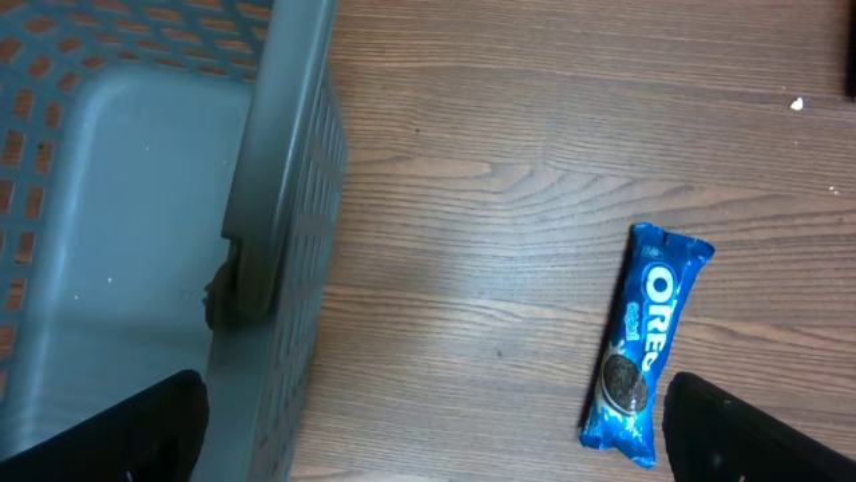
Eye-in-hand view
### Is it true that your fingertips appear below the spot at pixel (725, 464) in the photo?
no

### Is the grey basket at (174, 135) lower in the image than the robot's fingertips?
no

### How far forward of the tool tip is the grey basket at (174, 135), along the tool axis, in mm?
313

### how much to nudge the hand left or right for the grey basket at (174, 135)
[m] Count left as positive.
0.227

